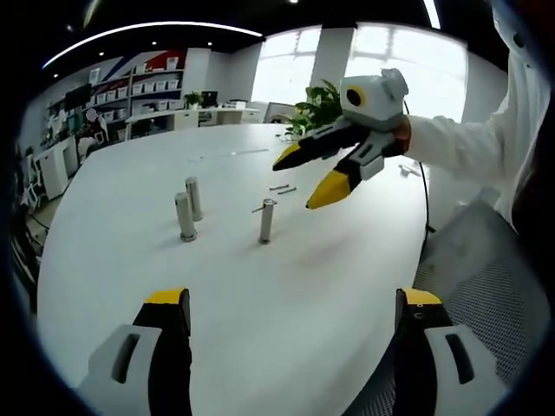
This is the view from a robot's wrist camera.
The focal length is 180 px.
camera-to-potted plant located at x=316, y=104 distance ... 83.5 centimeters
